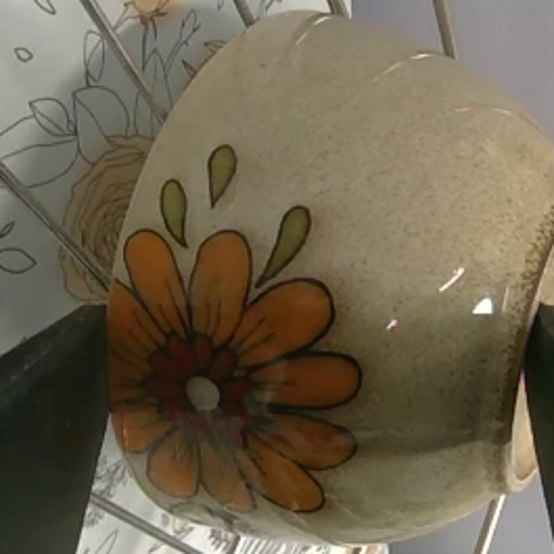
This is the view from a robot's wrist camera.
<question>Distance from the speckled tan bowl located at (354, 220) to the orange flower located at (220, 381) (centimeters)? Digits only.</question>
<answer>3.3</answer>
